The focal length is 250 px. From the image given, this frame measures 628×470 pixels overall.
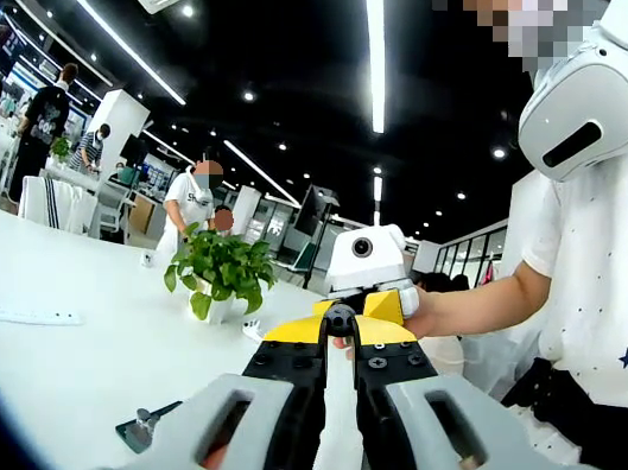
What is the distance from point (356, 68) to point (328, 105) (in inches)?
26.71

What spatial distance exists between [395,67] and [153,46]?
3.066m

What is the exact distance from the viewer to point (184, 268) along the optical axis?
60.7 centimetres

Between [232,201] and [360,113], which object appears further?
[232,201]

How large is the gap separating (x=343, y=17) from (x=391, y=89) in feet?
2.958

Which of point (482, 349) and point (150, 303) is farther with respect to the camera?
point (482, 349)

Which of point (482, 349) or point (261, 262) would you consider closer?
point (261, 262)

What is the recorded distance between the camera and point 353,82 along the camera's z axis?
2.169 meters

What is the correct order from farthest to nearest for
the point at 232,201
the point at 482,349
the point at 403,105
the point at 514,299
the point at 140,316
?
the point at 232,201 → the point at 403,105 → the point at 482,349 → the point at 140,316 → the point at 514,299

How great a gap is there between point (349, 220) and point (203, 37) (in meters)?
4.292

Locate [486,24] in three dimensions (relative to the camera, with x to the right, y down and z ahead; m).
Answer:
(1.301, -1.580, 1.017)

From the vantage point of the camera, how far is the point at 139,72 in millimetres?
2576

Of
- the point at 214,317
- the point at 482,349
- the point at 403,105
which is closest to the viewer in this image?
the point at 214,317

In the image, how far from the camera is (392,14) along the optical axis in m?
1.307

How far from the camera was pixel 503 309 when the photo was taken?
0.261 m

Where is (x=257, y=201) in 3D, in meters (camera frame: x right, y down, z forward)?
(-1.175, -0.680, 4.989)

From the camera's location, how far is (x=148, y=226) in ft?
10.855

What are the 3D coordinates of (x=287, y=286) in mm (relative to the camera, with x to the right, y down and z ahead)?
(-159, 314, 1482)

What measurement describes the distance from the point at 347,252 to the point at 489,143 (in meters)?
2.924

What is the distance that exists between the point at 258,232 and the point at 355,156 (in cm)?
250.2

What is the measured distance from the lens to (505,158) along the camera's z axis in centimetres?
225.2

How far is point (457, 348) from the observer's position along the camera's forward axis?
2.696 feet

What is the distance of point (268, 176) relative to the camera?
15.321ft
